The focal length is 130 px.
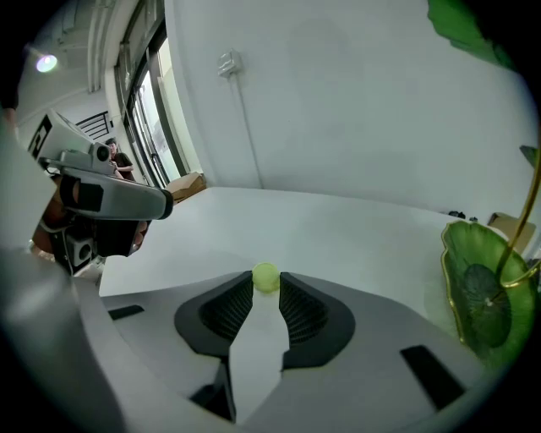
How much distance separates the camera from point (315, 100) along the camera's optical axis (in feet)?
0.960

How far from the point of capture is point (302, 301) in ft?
0.233

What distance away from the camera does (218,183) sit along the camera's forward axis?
71.1 cm

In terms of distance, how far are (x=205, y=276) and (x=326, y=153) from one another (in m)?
0.458

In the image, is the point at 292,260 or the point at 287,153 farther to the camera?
the point at 287,153

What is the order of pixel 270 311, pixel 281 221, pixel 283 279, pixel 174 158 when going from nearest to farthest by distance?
1. pixel 283 279
2. pixel 270 311
3. pixel 281 221
4. pixel 174 158

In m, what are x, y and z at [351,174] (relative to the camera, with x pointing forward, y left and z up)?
(0.365, -0.274, 0.124)

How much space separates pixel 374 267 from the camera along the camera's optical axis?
137 millimetres

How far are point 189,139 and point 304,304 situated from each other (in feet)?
5.112

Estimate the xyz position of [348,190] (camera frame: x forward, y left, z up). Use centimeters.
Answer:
(39.7, -28.3, 7.6)

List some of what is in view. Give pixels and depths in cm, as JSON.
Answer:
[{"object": "small yellow-green ball", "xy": [266, 277], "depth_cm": 10.2}]

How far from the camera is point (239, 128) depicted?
1.514 feet

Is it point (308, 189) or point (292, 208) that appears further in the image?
point (308, 189)

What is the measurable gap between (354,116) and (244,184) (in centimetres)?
52.1

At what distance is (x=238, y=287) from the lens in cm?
8.2

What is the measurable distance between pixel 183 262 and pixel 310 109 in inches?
20.55

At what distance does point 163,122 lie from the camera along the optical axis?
1.042m

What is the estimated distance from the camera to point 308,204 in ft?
1.008
